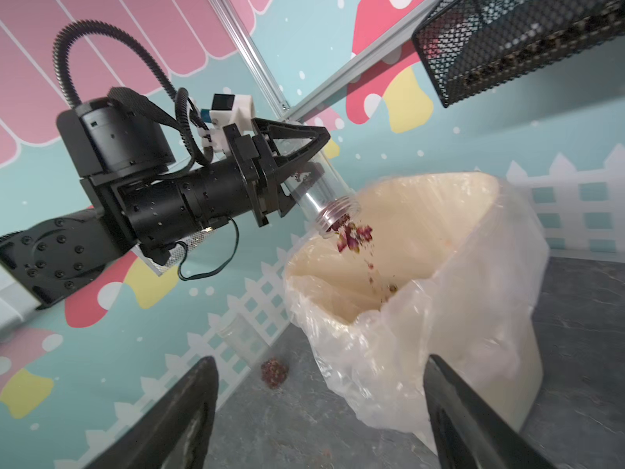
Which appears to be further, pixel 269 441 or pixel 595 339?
pixel 269 441

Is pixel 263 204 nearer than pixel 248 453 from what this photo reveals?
Yes

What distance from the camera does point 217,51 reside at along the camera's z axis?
0.676 m

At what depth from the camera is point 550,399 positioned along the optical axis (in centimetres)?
30.9

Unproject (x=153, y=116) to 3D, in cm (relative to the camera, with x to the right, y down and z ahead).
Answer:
(-14.5, -10.1, 24.3)

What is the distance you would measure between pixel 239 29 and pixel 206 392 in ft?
2.682

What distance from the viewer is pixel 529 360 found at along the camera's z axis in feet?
0.971

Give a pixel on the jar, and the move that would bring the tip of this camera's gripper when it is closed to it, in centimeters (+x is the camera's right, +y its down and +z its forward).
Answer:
(318, 190), offset (0.3, -9.4, 19.3)

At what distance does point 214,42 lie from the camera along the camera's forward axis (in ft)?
2.203

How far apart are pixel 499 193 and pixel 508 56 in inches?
4.73

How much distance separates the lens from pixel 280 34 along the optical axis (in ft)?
2.046

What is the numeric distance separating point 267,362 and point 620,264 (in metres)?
0.641

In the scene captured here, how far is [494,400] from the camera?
260 millimetres

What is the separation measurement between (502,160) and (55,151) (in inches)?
33.55

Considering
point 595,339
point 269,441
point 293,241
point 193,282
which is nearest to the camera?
point 595,339

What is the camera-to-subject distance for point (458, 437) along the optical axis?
0.249ft

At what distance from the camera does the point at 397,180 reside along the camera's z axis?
1.190 feet

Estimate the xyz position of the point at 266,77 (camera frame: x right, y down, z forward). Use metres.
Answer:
(-0.124, -0.406, 0.719)
